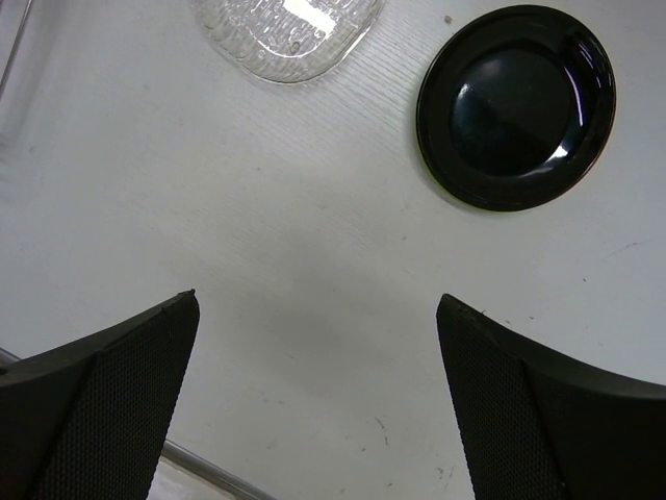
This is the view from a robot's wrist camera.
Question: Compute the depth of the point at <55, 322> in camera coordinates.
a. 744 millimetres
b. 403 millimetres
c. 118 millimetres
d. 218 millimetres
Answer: b.

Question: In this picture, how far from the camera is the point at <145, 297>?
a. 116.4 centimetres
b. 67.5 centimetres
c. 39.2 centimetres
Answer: c.

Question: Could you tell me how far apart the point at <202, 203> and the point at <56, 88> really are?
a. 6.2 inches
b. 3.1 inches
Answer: a.

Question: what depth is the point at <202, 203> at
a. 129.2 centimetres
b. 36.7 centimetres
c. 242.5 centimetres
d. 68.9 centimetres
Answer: b.

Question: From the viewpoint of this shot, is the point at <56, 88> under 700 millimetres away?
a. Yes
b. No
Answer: a.

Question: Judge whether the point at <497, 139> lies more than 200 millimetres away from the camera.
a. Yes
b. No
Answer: a.

